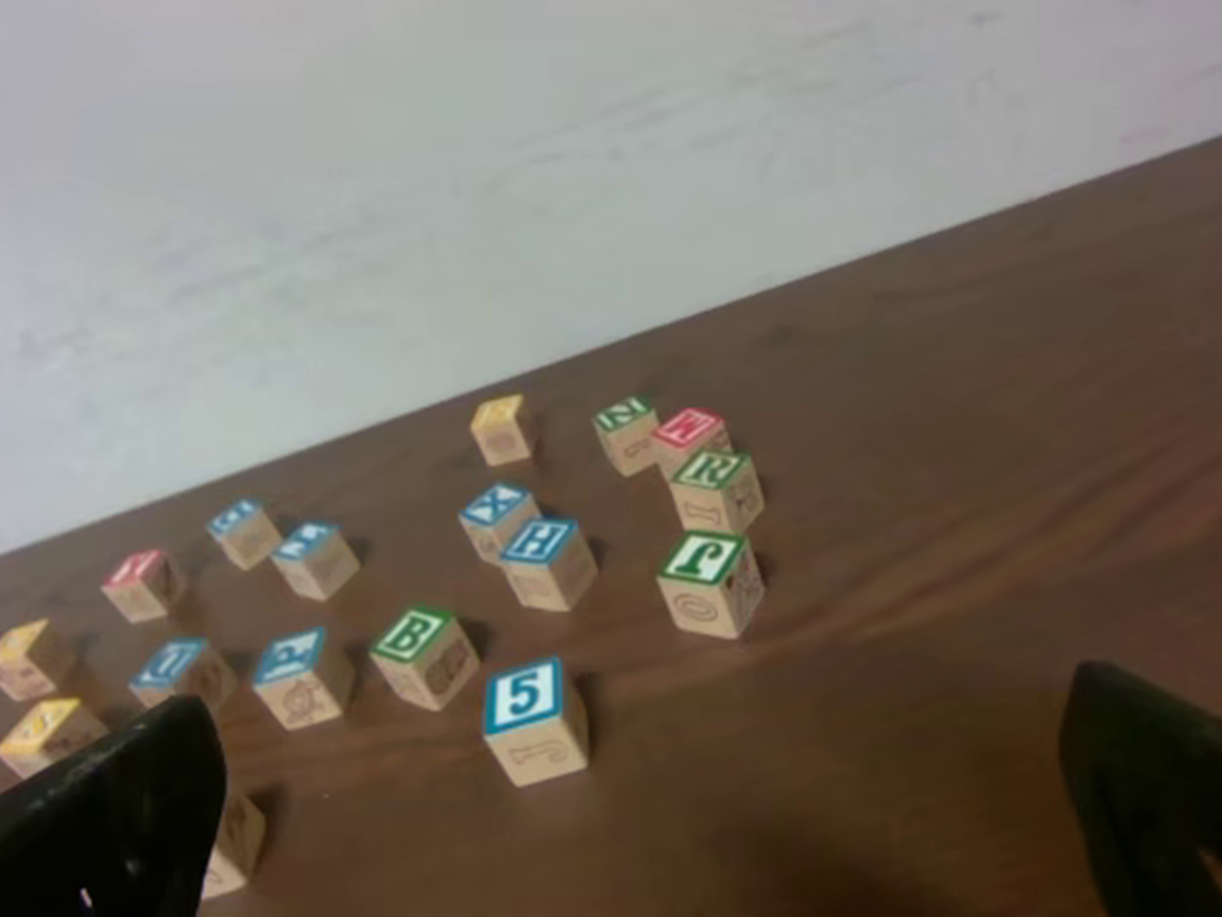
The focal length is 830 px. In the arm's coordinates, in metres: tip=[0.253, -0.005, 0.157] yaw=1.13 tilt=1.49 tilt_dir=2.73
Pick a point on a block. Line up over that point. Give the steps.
Block: pixel (535, 724)
Going straight down, the gripper lands: below the image
Offset right in the image ≈ -0.077 m
Offset up in the image ≈ 0.142 m
Image right, in the arm's axes = (cos(yaw), sin(yaw)) = (cos(1.13), sin(1.13)) = (0.427, 0.904)
Image up, in the arm's axes = (-sin(yaw), cos(yaw)) = (-0.904, 0.427)
Move = offset right × image right + offset up × image up = -0.077 × (0.427, 0.904) + 0.142 × (-0.904, 0.427) = (-0.161, -0.009) m
Target = tip + move = (0.253, -0.005) + (-0.161, -0.009) = (0.092, -0.014) m
Length of the move = √((-0.161)² + (-0.009)²) = 0.161 m
Already lined up (within 0.02 m)? 0.161 ≥ 0.02, so no
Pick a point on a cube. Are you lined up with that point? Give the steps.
Cube: pixel (711, 582)
Going straight down, the gripper lands: below the image
Offset right in the image ≈ -0.007 m
Offset up in the image ≈ 0.191 m
Image right, in the arm's axes = (cos(yaw), sin(yaw)) = (cos(1.13), sin(1.13)) = (0.427, 0.904)
Image up, in the arm's axes = (-sin(yaw), cos(yaw)) = (-0.904, 0.427)
Move = offset right × image right + offset up × image up = -0.007 × (0.427, 0.904) + 0.191 × (-0.904, 0.427) = (-0.176, 0.075) m
Target = tip + move = (0.253, -0.005) + (-0.176, 0.075) = (0.077, 0.070) m
Length of the move = √((-0.176)² + 0.075²) = 0.191 m
Lined up (within 0.02 m)? 0.191 ≥ 0.02, so no
